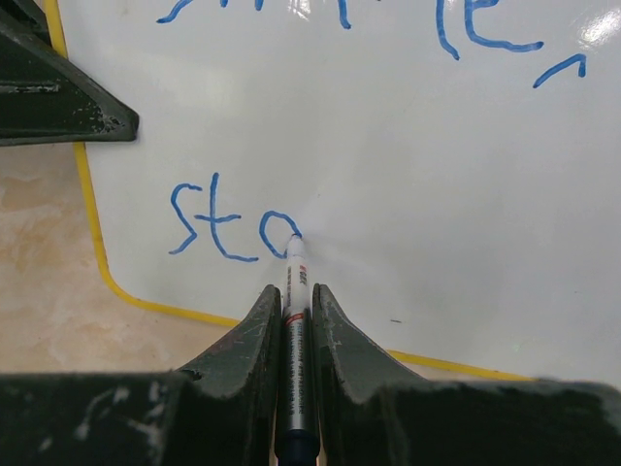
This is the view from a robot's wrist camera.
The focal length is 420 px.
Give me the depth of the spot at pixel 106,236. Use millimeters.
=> 239 millimetres
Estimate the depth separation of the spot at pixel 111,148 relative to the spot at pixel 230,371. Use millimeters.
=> 135 millimetres
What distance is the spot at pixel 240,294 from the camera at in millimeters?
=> 242 millimetres
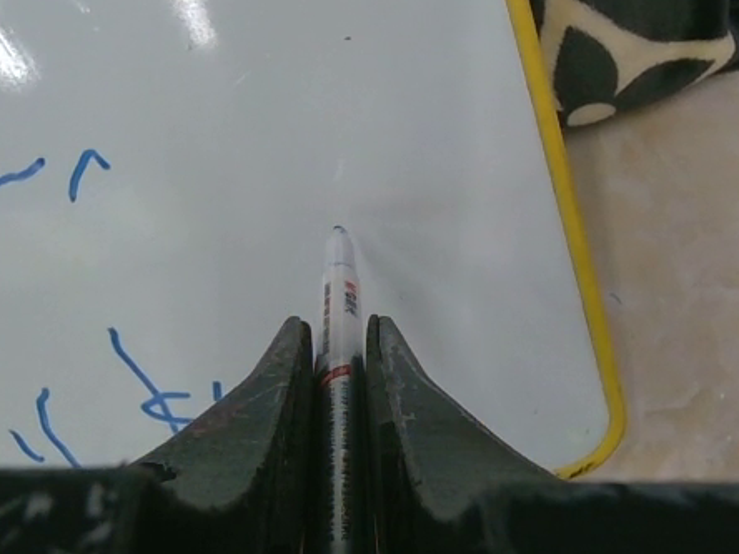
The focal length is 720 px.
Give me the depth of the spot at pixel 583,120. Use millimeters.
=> 339 millimetres
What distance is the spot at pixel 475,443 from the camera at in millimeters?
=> 87 millimetres
